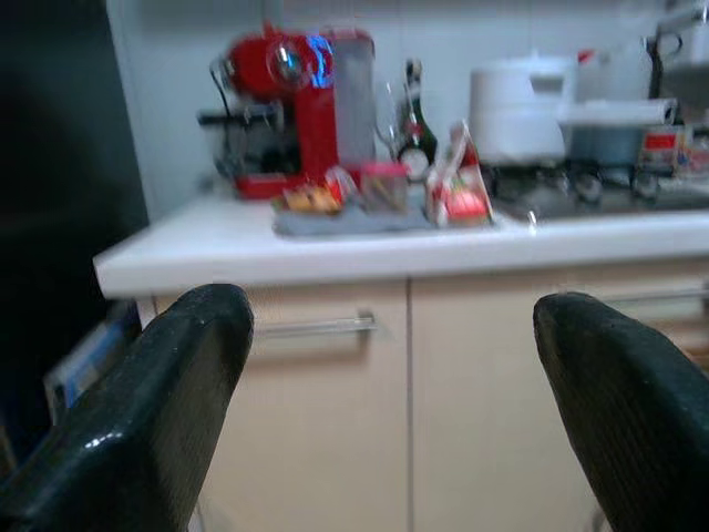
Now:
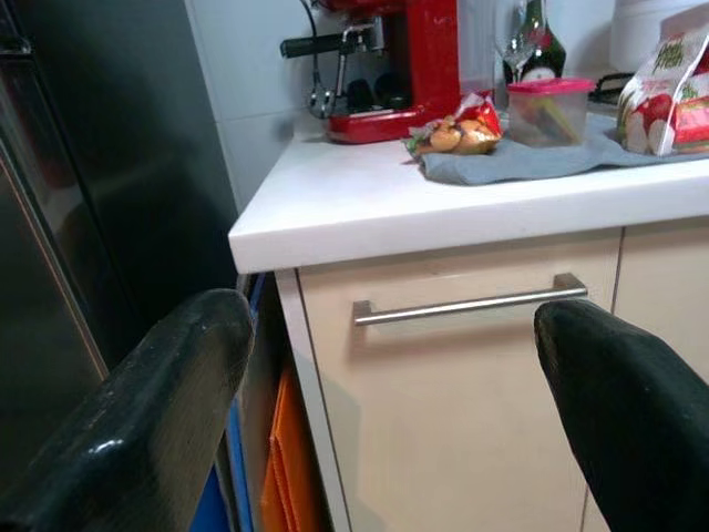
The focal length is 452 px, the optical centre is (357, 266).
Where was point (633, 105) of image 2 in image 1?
[431, 188]
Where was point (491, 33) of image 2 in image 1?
[371, 122]
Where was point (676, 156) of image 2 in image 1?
[452, 227]
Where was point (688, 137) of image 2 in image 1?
[459, 214]
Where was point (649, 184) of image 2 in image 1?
[419, 245]
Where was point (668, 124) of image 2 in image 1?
[443, 203]
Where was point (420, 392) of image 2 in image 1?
[257, 405]
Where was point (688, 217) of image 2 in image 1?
[455, 272]
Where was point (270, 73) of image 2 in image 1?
[195, 137]
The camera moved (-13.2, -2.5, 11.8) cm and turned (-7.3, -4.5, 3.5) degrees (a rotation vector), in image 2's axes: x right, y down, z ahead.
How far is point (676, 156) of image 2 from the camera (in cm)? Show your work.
Same point in image 1: (452, 227)
Lens distortion: small
Corrected for the turn = (452, 227) rotated by (7.3, 4.5, -3.5) degrees = (488, 159)
Shift in x = 488 − 676 = -188 px
Pixels from centre = 488 − 357 = 131 px
Depth = (focal length × move right − pixels from centre × move ahead) / shift = (452 × (-13.2) − 131 × 11.8) / (-188) = (-5966.4 − 1545.8) / (-188) = -7512.2 / (-188) = 40.0 cm
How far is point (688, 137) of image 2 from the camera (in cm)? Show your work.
Same point in image 1: (459, 214)
Lens distortion: small
Corrected for the turn = (459, 214) rotated by (7.3, 4.5, -3.5) degrees = (495, 145)
Shift in x = 495 − 688 = -193 px
Pixels from centre = 495 − 357 = 138 px
Depth = (focal length × move right − pixels from centre × move ahead) / shift = (452 × (-13.2) − 138 × 11.8) / (-193) = (-5966.4 − 1628.4) / (-193) = -7594.8 / (-193) = 39.4 cm
